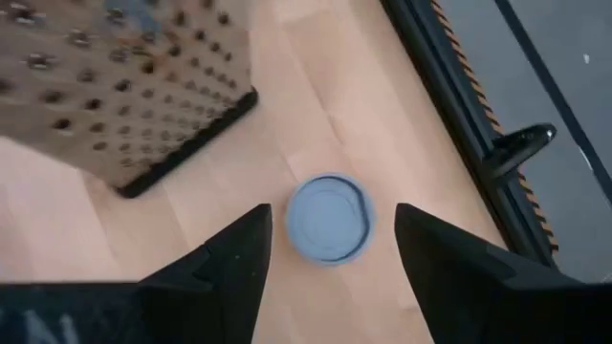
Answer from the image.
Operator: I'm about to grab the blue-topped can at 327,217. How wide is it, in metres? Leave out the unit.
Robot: 0.065
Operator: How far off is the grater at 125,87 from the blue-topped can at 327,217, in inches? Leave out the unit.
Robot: 6.0
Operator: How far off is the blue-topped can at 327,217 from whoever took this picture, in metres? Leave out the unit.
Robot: 0.229
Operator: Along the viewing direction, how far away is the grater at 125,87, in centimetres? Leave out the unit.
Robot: 13.5
